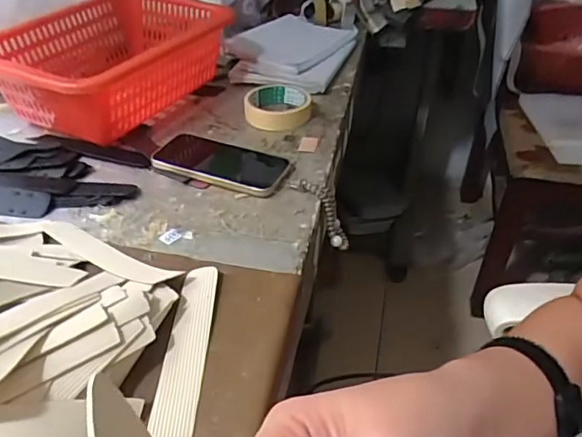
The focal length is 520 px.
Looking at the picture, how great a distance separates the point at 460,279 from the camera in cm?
149.2

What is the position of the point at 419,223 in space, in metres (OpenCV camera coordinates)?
(0.392, 0.015, 1.587)

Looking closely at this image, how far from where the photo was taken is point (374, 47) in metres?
1.052

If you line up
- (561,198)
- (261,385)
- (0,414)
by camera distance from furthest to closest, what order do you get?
(561,198) → (261,385) → (0,414)

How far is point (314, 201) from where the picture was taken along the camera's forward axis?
0.596 metres

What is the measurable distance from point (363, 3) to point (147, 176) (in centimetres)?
60.5

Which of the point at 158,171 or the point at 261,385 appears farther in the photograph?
the point at 158,171

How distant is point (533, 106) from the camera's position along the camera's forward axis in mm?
1219

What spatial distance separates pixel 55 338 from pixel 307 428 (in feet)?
0.780

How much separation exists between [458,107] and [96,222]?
1173 millimetres

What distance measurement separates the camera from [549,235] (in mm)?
1163

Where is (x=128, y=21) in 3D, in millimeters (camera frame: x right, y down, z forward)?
(-261, -316, 853)

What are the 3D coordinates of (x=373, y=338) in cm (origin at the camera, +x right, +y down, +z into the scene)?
(21.2, 30.9, 133.4)

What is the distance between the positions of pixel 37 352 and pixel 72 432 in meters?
0.060

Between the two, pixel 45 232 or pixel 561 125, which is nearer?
pixel 45 232

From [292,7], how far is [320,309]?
0.701 metres

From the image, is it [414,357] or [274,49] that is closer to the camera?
[274,49]

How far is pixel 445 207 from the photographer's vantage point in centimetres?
166.1

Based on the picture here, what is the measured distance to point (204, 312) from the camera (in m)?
0.451

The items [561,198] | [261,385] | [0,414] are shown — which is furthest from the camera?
[561,198]

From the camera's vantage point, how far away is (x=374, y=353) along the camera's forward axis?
1307 mm

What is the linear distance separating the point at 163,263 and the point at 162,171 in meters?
0.161

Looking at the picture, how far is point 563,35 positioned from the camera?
1180mm
